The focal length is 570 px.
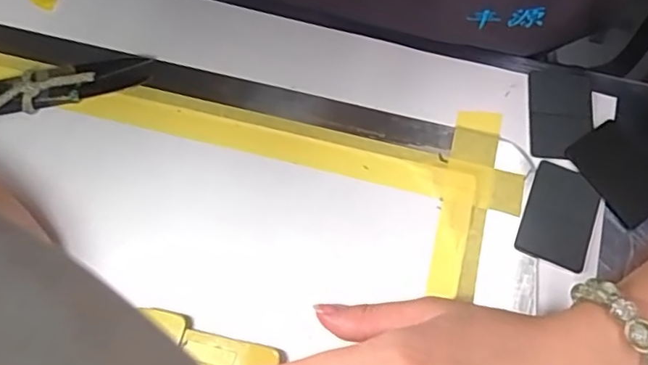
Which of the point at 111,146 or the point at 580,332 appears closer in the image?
the point at 580,332

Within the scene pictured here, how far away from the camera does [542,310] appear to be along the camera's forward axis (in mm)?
274

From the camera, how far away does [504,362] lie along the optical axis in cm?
22.0

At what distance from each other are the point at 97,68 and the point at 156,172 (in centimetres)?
6.8

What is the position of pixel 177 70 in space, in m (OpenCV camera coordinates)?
(-0.081, -0.063, 0.323)

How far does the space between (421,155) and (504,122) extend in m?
0.052

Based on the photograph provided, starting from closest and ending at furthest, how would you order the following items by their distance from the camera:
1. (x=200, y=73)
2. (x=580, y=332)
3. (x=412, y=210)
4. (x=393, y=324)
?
(x=580, y=332) → (x=393, y=324) → (x=412, y=210) → (x=200, y=73)

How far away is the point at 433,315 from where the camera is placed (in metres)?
0.244

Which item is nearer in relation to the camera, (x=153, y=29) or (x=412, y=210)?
(x=412, y=210)

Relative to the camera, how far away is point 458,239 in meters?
0.286

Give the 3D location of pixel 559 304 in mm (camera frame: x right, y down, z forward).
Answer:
(114, 59, 271)

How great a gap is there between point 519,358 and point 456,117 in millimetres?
141

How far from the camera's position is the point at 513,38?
0.994ft

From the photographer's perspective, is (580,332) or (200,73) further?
(200,73)

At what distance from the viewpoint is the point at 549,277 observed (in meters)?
0.278

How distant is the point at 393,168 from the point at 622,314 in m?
0.130

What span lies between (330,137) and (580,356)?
16.1 centimetres

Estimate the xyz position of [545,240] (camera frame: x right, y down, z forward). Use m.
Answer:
(0.113, 0.029, 0.284)

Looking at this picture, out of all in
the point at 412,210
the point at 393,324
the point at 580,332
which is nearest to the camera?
the point at 580,332

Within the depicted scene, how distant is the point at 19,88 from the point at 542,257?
286 millimetres

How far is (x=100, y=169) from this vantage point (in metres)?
0.308

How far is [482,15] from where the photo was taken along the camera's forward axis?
0.933 ft

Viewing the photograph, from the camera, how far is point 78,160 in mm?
310
